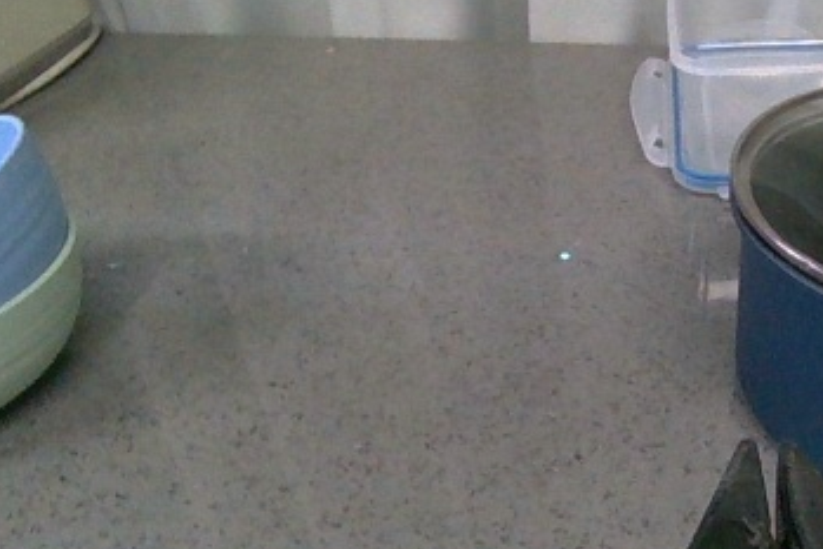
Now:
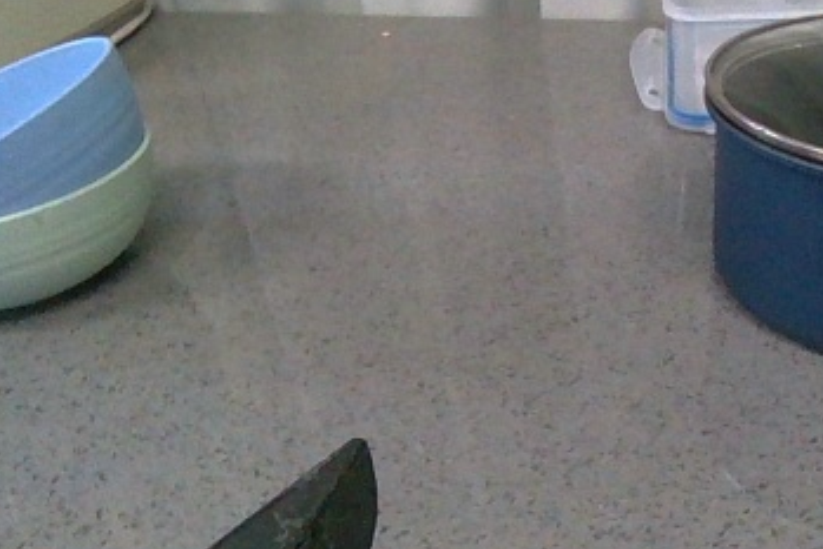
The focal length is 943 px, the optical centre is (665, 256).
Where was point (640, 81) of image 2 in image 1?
[642, 127]
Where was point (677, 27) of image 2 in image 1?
[686, 76]
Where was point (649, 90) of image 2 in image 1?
[654, 141]
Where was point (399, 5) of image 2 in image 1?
[374, 26]
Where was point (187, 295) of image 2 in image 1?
[123, 423]
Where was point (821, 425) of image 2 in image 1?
out of view
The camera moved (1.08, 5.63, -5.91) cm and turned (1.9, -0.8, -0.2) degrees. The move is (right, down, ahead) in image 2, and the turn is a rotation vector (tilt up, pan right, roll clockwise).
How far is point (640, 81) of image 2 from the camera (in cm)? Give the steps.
In image 1: (642, 127)
Lens distortion: small
Without the rotation = (642, 127) rotated by (-1.9, 0.8, 0.2) degrees = (656, 159)
Shift in y = 159 - 81 = 78 px
Pixels from centre = 159 - 256 = -97 px
Depth = (focal length * move down - pixels from centre * move ahead) / shift = (943 * 5.63 - (-97) * (-5.91)) / 78 = (5309.09 - 573.27) / 78 = 4735.82 / 78 = 60.7 cm
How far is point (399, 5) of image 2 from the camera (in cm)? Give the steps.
In image 1: (374, 26)
Lens distortion: small
Without the rotation = (374, 26) rotated by (-1.9, 0.8, 0.2) degrees = (391, 59)
Shift in y = 59 - 5 = 54 px
Pixels from centre = 59 - 256 = -197 px
Depth = (focal length * move down - pixels from centre * move ahead) / shift = (943 * 5.63 - (-197) * (-5.91)) / 54 = (5309.09 - 1164.27) / 54 = 4144.82 / 54 = 76.8 cm
